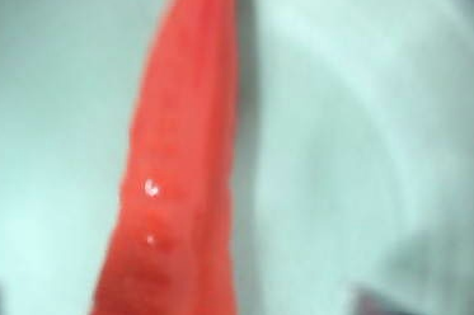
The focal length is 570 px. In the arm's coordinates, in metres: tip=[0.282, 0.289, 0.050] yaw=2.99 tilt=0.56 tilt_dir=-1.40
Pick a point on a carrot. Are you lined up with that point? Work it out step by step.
Carrot: at (168, 241)
Going straight down, the gripper lands at: (177, 298)
Error right in the picture ≈ -0.002 m
Error up in the picture ≈ 0.013 m
Picture right, in the arm's axes = (cos(yaw), sin(yaw)) = (cos(2.99), sin(2.99)) = (-0.989, 0.151)
Picture up, in the arm's axes = (-sin(yaw), cos(yaw)) = (-0.151, -0.989)
Move = error right × picture right + error up × picture up = -0.002 × (-0.989, 0.151) + 0.013 × (-0.151, -0.989) = (0.000, -0.013) m
Target = tip + move = (0.282, 0.289) + (0.000, -0.013) = (0.282, 0.276) m
Distance to move = √(0.000² + (-0.013)²) = 0.013 m
Lined up (within 0.02 m)? 0.013 < 0.02, so yes
